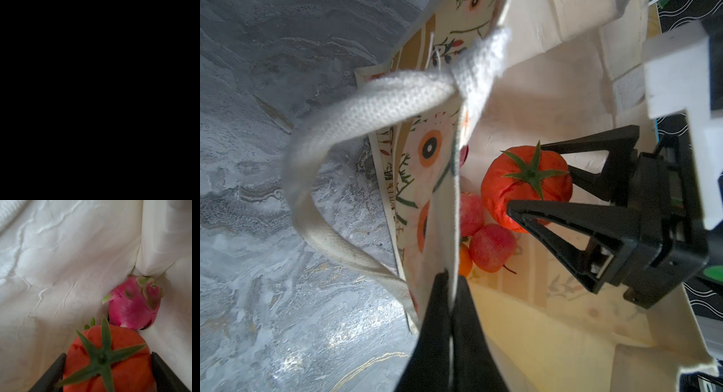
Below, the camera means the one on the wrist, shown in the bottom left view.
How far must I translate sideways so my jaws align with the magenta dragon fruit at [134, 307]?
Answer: From here, 3.7 cm right.
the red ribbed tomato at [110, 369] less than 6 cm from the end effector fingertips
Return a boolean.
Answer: True
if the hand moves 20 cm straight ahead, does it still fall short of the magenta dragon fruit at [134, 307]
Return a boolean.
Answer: False
